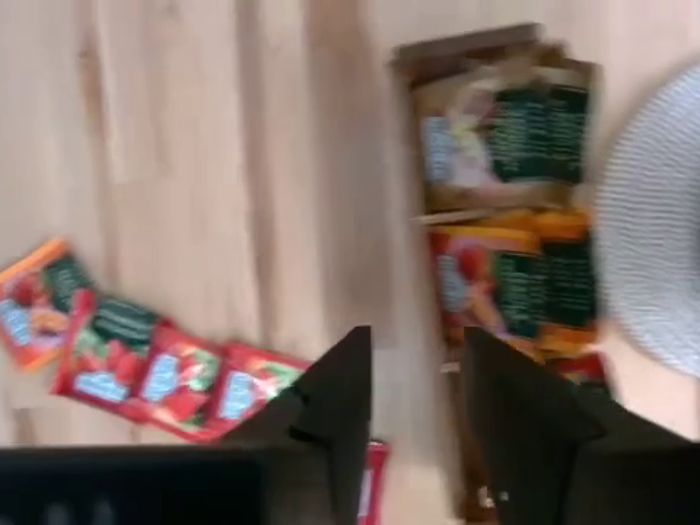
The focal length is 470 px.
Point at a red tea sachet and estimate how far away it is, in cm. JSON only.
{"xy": [177, 395], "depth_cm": 30.1}
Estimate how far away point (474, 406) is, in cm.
9.4
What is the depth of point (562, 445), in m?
0.060
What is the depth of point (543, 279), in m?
0.215
